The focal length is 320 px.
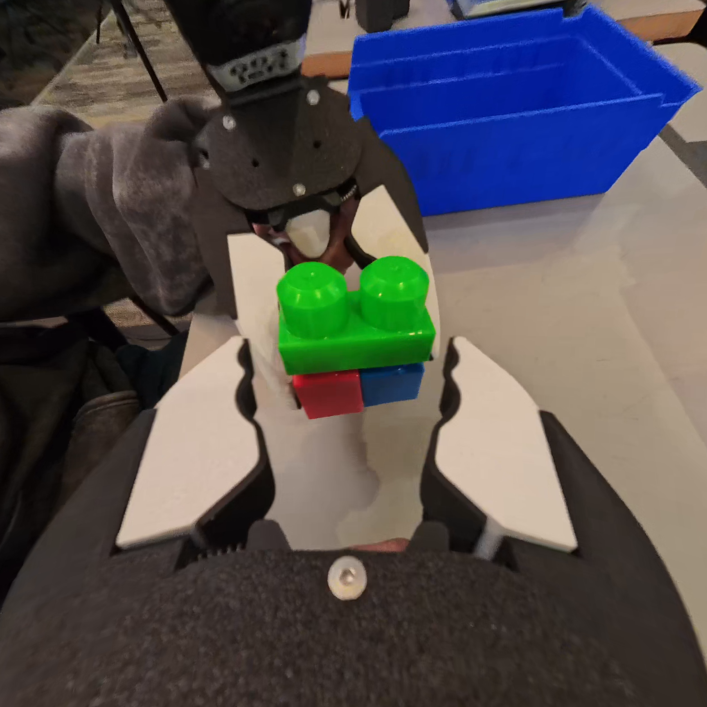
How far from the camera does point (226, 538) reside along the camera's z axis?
66 millimetres

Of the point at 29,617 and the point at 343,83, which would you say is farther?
the point at 343,83

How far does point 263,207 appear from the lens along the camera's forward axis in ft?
0.492

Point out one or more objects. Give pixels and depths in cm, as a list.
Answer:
- white label [256, 67]: 12.9 cm
- blue bin [504, 147]: 30.4 cm
- green block [353, 330]: 12.6 cm
- grey table [545, 350]: 28.1 cm

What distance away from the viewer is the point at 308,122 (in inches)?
5.92

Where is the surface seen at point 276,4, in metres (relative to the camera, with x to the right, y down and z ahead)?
(-0.022, -0.100, 0.093)

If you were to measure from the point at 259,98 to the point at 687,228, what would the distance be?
0.442 m

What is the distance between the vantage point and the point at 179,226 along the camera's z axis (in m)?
0.280

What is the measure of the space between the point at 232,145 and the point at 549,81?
19.74 inches

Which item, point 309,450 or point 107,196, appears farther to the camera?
point 107,196

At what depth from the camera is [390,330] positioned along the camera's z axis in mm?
125

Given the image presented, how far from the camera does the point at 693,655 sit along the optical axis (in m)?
0.044

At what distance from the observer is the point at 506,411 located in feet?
0.285

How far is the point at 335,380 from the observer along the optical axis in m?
0.144

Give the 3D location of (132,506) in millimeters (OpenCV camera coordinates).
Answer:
(-44, 31, 62)

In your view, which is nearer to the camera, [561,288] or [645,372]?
[645,372]

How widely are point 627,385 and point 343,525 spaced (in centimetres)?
25.4

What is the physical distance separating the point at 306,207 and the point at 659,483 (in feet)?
0.982
